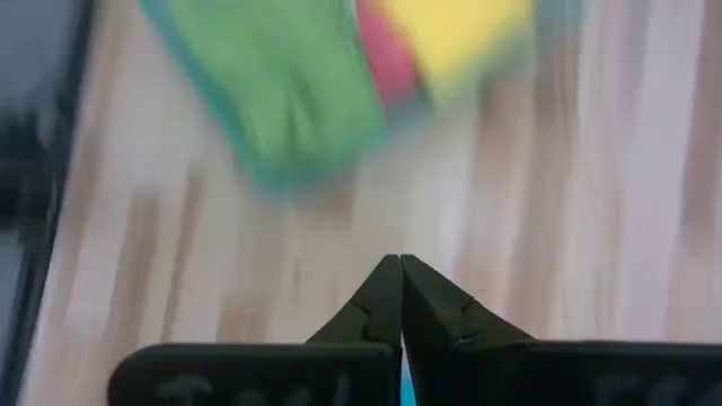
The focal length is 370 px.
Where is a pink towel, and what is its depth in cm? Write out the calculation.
Position in the image: (389, 58)
Edge pixels: (366, 55), (405, 44)
Size in the image = sqrt((405 - 366)^2 + (55 - 44)^2) = 41 px
Actual size: about 3.1 cm
Depth = focal length * actual size / size in the image = 370 * 3.1 / 41 = 28.0 cm
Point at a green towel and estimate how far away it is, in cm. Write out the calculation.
Position in the image: (274, 49)
Edge pixels: (225, 91), (358, 44)
Size in the image = sqrt((358 - 225)^2 + (91 - 44)^2) = 141 px
Actual size: about 11.3 cm
Depth = focal length * actual size / size in the image = 370 * 11.3 / 141 = 29.7 cm
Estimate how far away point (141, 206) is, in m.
0.29
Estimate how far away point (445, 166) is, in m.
0.29
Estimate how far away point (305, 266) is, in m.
0.29
